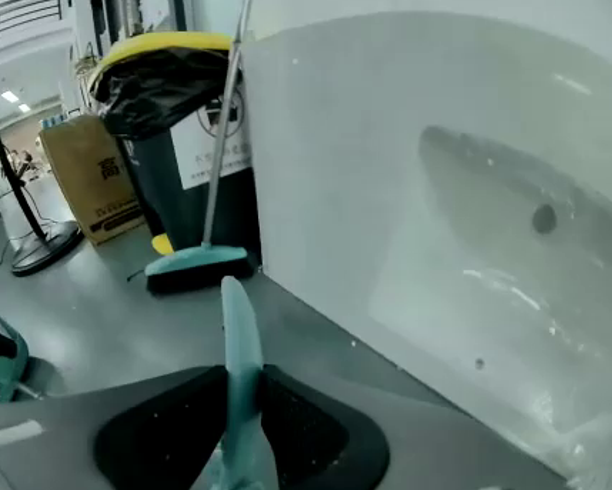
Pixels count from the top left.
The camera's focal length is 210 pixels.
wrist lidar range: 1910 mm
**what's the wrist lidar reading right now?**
the wrist lidar reads 1910 mm.

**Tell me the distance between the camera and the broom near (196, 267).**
47.4 centimetres.

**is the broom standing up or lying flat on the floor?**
it's standing upright with its bristles on the floor.

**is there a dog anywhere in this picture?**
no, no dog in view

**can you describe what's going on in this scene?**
the camera looks past a dark gripper holding something teal, over a grey floor. a broom leans near a dark bin with a yellow rim and a black liner, with a cardboard box beside it. a big pale, shiny surface fills the right side.

